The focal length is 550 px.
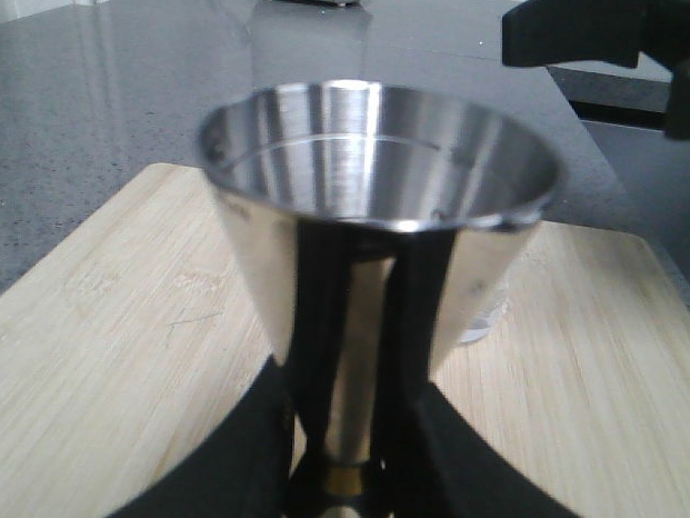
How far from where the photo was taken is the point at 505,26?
217 millimetres

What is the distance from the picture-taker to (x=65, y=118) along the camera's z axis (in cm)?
40.1

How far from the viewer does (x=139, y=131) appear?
39.3 centimetres

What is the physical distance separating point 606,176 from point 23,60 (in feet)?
1.676

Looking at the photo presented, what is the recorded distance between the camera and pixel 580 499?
0.525ft

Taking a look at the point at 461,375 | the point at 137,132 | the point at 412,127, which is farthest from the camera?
the point at 137,132

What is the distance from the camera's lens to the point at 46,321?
7.77 inches

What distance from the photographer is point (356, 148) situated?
0.300 feet

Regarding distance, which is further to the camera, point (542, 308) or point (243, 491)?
point (542, 308)

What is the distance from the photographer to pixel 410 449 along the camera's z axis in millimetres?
91

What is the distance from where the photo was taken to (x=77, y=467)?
0.153 m

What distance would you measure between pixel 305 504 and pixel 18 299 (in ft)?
0.522

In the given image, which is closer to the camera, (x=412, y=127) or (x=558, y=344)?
(x=412, y=127)

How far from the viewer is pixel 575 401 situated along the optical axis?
19.1 cm

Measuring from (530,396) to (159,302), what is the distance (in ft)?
0.459

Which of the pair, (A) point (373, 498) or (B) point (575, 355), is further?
(B) point (575, 355)

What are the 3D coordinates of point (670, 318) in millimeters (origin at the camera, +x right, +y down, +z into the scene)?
(139, 25, 237)

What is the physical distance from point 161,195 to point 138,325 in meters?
0.101

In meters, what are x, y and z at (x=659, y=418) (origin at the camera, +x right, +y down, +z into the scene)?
(0.106, 0.054, 0.189)

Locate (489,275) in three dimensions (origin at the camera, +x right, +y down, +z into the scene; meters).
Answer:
(0.016, 0.002, 0.061)

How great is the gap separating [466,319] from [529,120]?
0.479 metres

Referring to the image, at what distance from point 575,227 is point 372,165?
9.33 inches

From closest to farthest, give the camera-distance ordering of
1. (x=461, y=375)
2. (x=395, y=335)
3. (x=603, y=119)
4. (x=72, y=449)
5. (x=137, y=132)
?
(x=395, y=335) < (x=72, y=449) < (x=461, y=375) < (x=137, y=132) < (x=603, y=119)
